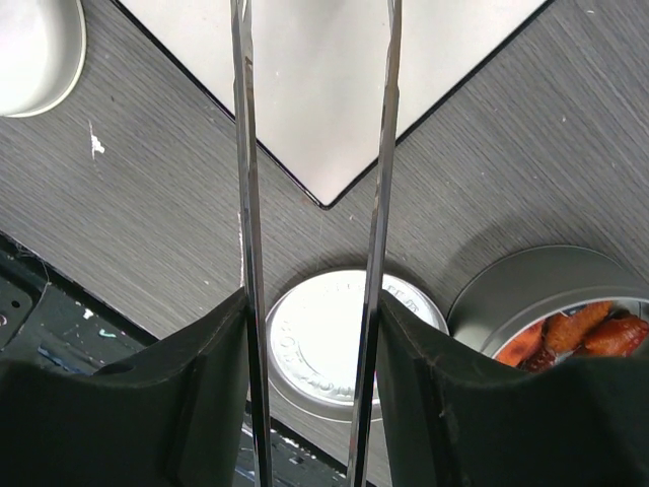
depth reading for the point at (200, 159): 25cm
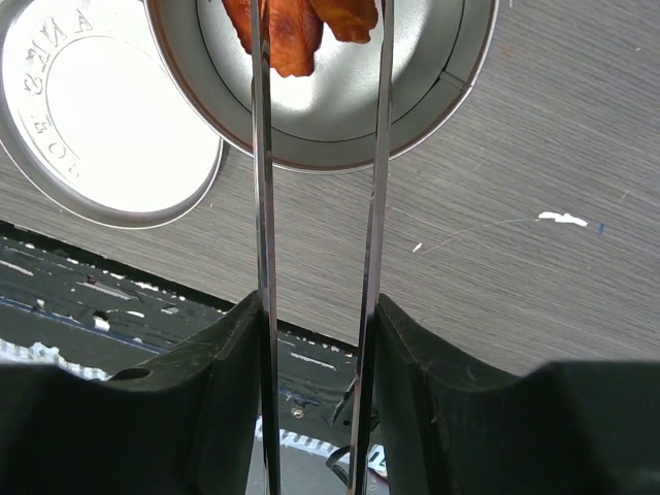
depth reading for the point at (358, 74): 22cm
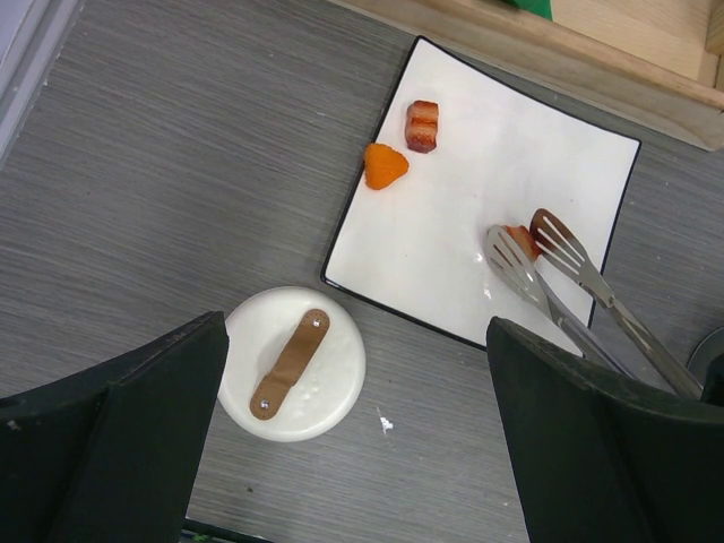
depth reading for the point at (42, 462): 6cm
